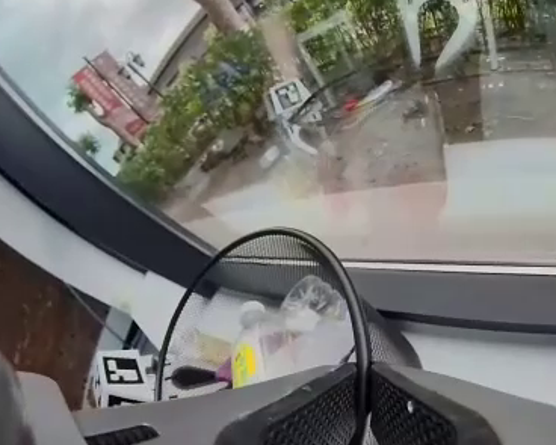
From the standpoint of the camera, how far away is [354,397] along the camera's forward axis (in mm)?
82

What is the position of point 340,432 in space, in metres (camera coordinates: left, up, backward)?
(-0.020, -0.091, -0.073)

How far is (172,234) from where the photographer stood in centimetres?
65.2

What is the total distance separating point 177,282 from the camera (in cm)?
64.7

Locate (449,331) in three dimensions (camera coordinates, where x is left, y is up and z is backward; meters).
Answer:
(-0.220, -0.145, -0.222)

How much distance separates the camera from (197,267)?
674mm

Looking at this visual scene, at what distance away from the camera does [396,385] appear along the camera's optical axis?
2.60 inches

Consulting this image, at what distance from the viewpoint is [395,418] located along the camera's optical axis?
0.206 feet

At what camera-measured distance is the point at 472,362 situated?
17.8 centimetres

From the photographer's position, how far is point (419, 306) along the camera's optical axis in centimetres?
23.5

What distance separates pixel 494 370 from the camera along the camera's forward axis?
0.502ft
